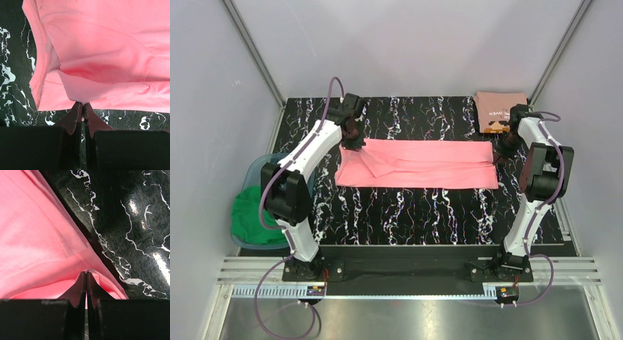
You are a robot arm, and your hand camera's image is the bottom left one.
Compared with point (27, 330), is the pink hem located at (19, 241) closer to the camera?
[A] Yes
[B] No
[B] No
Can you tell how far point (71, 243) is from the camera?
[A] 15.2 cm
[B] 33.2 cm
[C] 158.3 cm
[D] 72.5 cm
[A] 15.2 cm
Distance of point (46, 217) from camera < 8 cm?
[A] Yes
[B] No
[B] No
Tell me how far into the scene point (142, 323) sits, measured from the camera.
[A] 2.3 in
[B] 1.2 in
[B] 1.2 in
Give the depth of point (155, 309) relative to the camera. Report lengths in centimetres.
3.2 cm
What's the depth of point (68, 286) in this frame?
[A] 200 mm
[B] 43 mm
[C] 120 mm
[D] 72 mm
[A] 200 mm
